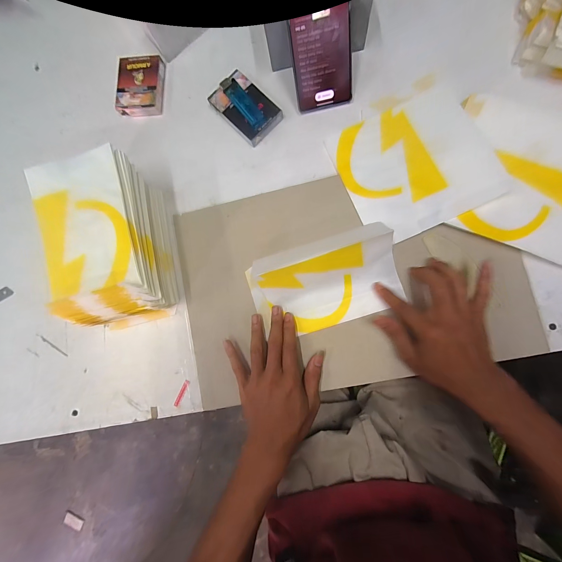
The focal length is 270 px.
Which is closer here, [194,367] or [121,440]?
[194,367]

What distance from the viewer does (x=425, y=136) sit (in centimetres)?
36.6

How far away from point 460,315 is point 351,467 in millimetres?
281

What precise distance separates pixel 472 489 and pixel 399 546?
18.0cm

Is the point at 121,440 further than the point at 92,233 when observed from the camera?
Yes

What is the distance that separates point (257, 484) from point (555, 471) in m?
0.310

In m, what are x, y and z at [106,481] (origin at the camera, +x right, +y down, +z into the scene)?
(-0.749, 0.862, 1.175)

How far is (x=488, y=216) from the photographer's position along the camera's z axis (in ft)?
1.137

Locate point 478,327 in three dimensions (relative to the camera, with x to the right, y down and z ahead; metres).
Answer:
(0.222, 0.052, 0.308)

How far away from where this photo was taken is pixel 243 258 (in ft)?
1.294

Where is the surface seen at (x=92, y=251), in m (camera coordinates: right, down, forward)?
(-0.227, -0.035, 0.329)

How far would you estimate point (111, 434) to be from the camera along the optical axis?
3.736 feet

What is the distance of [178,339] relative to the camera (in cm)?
40.5

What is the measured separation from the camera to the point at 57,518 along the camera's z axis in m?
1.228

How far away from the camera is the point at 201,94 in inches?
16.85

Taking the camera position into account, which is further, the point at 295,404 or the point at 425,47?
the point at 425,47

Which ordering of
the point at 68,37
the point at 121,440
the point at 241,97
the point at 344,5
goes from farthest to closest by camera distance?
the point at 121,440, the point at 68,37, the point at 241,97, the point at 344,5

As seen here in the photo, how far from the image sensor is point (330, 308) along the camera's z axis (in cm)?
37.2

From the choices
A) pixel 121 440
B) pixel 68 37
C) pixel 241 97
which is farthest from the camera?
pixel 121 440

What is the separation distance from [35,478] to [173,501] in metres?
0.666

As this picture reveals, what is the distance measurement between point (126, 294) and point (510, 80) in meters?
0.563

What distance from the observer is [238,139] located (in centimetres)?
40.9

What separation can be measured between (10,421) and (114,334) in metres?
0.234
